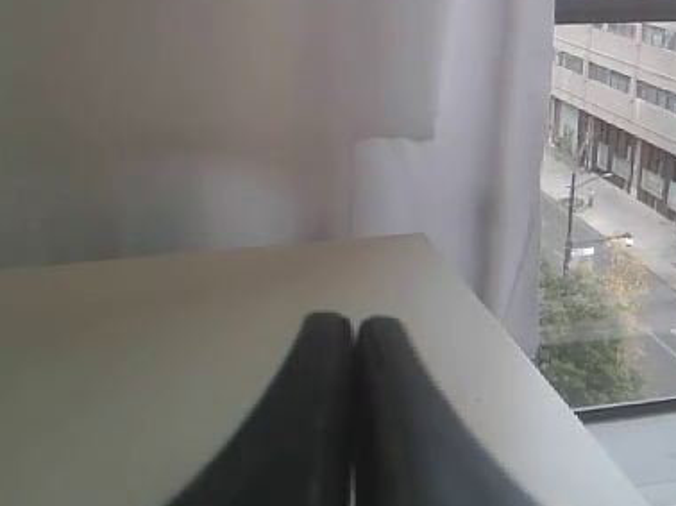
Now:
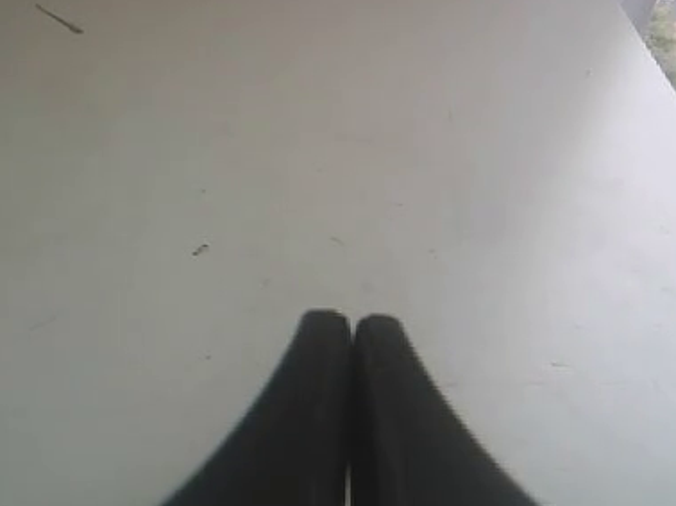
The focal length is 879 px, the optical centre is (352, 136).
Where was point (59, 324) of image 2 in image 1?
out of view
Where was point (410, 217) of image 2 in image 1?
out of view
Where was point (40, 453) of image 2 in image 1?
out of view
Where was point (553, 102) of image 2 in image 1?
hidden
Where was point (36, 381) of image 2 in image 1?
out of view
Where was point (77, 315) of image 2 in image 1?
out of view
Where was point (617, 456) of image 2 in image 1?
out of view
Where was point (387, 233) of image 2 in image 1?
out of view
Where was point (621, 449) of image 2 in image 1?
out of view
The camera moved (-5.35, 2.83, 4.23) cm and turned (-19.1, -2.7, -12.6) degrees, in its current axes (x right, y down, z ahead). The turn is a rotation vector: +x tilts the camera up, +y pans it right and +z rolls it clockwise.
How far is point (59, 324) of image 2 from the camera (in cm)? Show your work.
Same point in image 1: out of view, so can't triangulate
Depth ~ 30.7 cm
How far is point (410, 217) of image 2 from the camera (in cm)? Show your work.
Same point in image 1: out of view, so can't triangulate
Depth ~ 37.5 cm
